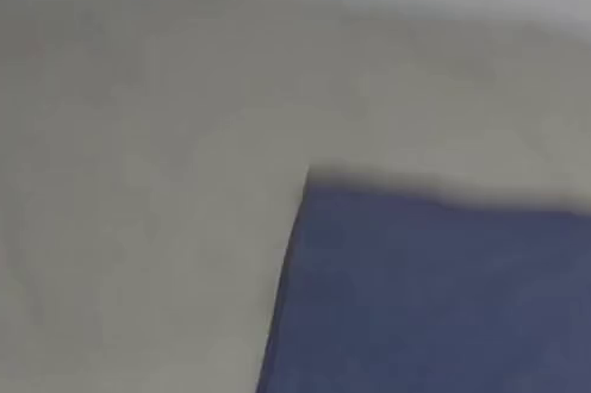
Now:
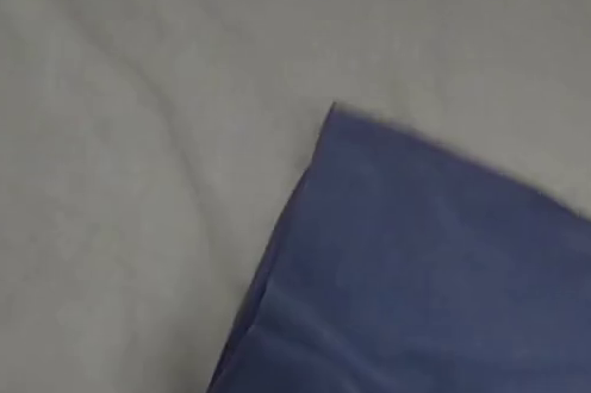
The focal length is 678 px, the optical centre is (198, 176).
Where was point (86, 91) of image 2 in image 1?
[184, 195]
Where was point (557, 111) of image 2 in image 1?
[445, 155]
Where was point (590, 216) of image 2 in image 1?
[471, 197]
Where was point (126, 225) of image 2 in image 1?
[226, 242]
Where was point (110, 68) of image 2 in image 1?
[192, 183]
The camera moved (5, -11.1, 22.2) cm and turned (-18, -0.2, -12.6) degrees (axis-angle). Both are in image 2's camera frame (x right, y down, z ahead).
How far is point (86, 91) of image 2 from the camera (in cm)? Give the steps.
In image 1: (184, 195)
Lens distortion: small
Corrected for the turn = (184, 195) rotated by (18, 0.2, 12.6) degrees = (206, -25)
Parallax in x = 206 − 86 = 120 px
Pixels from centre = 206 − 198 = 8 px
Depth = (focal length × move right − pixels from centre × move ahead) / parallax = (678 × 5 − 8 × 22.2) / 120 = (3390 − 177.6) / 120 = 3212.4 / 120 = 26.8 cm
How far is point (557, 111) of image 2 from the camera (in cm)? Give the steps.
In image 1: (445, 155)
Lens distortion: too large to triangulate
Depth by eye ≈ 32.1 cm
